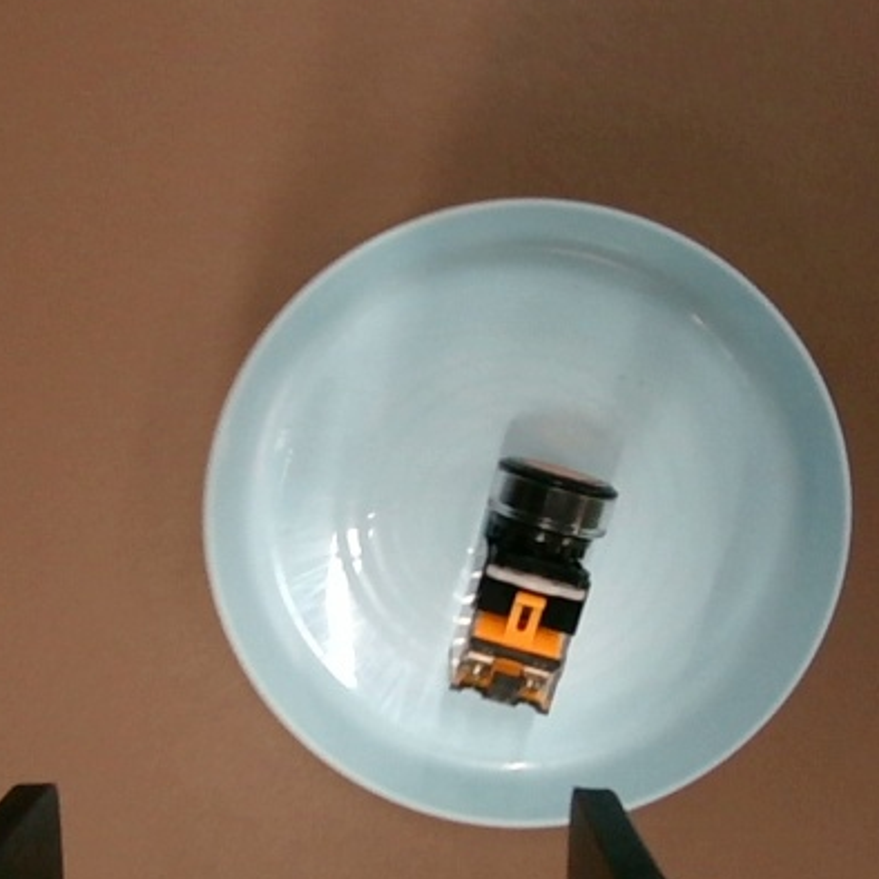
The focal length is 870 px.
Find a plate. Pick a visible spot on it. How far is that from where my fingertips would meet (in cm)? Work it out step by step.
Where the fingertips would meet: pixel (316, 836), depth: about 16.4 cm
Plate: pixel (554, 331), depth: about 25.3 cm
Forward = object depth - fingertip depth = 25.3 - 16.4 = 8.9 cm
Right of the fingertips: about 6.4 cm
Down from the fingertips: about -11.4 cm
Total distance = sqrt(forward^2 + right^2 + down^2) = sqrt(8.9^2 + 6.4^2 + (-11.4)^2) = 15.8 cm
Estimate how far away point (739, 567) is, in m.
0.262
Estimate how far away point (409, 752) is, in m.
0.276
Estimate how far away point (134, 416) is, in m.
0.274
